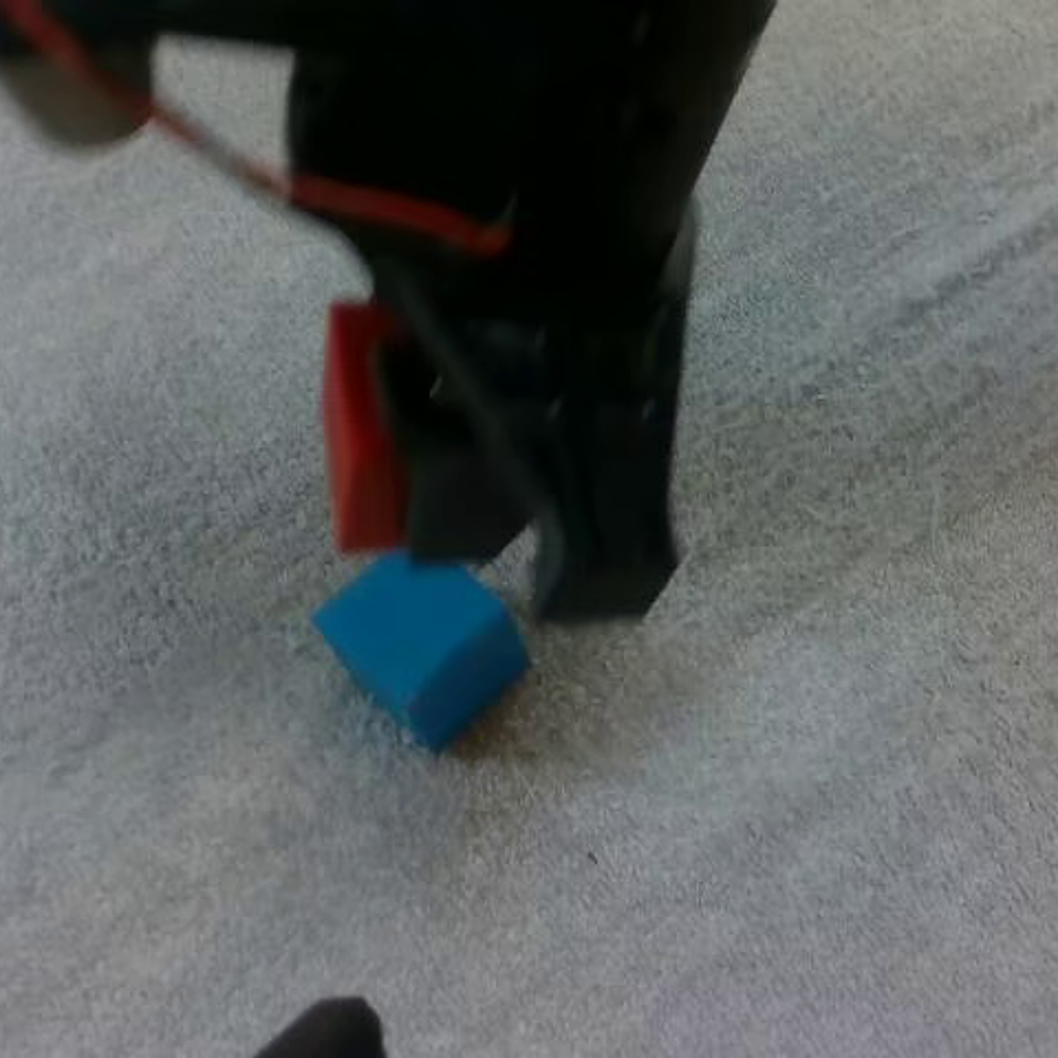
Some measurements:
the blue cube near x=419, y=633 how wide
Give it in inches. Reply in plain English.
Width-wise, the blue cube near x=419, y=633 comes in at 1.6 inches.
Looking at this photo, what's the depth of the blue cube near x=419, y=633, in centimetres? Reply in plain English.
Seen from the camera, the blue cube near x=419, y=633 lies at a depth of 28.5 centimetres.
